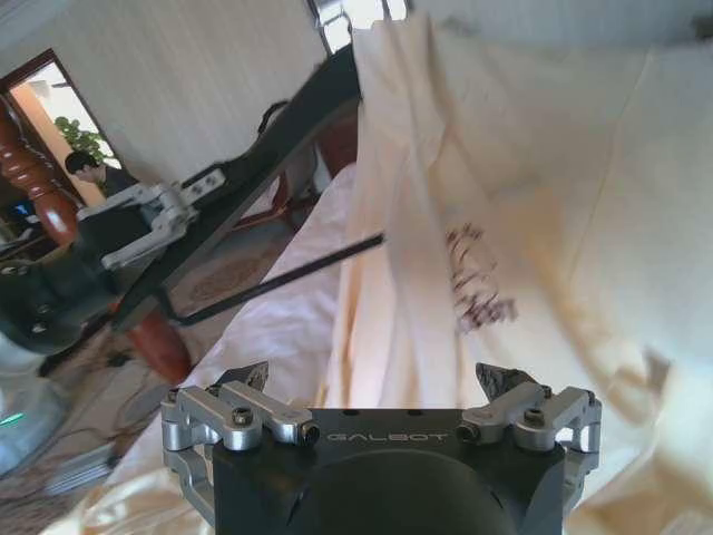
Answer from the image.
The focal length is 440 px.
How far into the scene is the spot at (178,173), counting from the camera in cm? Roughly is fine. 423 cm
